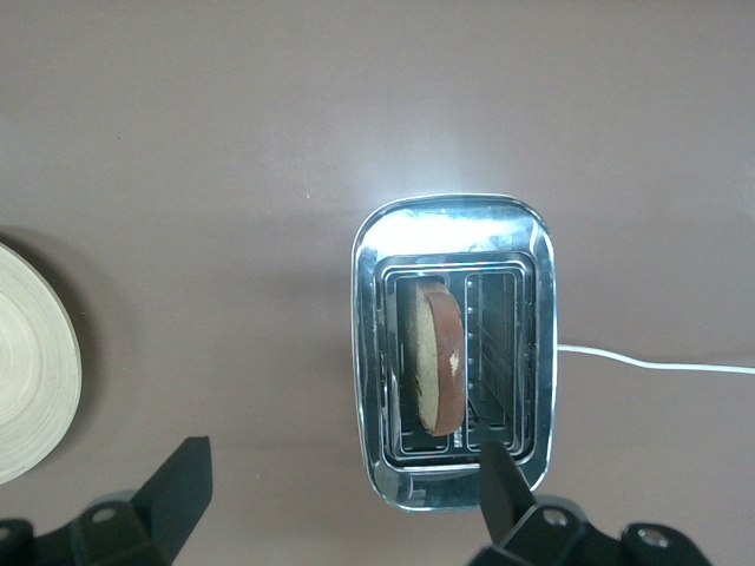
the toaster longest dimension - 24.5 centimeters.
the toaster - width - 15.5 centimeters.
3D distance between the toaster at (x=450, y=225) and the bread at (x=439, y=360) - 9.8 centimeters.
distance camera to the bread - 29.3 centimeters.
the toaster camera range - 32.8 centimeters.
